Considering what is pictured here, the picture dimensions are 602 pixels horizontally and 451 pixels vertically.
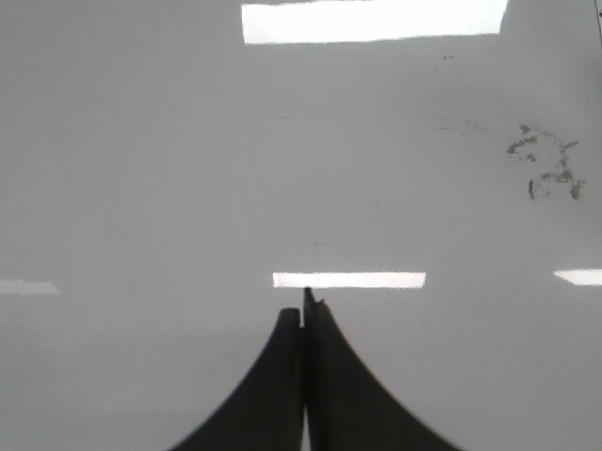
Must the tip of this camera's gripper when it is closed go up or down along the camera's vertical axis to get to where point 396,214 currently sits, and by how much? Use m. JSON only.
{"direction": "up", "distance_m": 0.032}

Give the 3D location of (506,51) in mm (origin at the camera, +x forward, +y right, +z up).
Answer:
(364, 162, 127)

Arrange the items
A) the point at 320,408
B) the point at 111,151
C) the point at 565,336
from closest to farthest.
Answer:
the point at 320,408, the point at 565,336, the point at 111,151

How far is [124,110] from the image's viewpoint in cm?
36.4

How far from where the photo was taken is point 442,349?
12.73 inches

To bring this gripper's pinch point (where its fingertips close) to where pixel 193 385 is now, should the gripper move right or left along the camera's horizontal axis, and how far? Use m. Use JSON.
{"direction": "left", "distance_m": 0.076}

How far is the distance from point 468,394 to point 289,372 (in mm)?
279

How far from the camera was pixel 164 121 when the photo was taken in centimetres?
36.2

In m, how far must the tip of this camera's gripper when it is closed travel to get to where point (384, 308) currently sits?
0.224

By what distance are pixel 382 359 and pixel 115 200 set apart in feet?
0.745

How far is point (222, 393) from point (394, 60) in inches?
10.99

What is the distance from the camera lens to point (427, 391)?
318 mm

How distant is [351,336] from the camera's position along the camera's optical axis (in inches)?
12.88

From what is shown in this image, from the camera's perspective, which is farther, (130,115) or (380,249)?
(130,115)

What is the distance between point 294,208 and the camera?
0.345 metres

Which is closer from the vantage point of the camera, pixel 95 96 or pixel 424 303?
pixel 424 303

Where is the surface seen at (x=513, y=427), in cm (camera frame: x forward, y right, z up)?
(31.2, 14.4, -14.2)

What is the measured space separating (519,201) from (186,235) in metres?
0.246

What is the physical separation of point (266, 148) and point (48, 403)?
236mm

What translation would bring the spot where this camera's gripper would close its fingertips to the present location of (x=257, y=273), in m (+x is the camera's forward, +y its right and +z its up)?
(0.220, -0.033, -0.011)

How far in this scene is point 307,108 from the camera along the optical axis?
1.181 feet

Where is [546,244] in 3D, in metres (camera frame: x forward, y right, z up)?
(0.335, 0.178, -0.021)

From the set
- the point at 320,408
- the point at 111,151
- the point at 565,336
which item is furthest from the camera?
the point at 111,151

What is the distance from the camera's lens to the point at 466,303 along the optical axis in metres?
0.328

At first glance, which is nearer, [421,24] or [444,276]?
[444,276]

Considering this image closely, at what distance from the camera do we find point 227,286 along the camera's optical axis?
33.5cm

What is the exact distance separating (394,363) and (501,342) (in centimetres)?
7.5
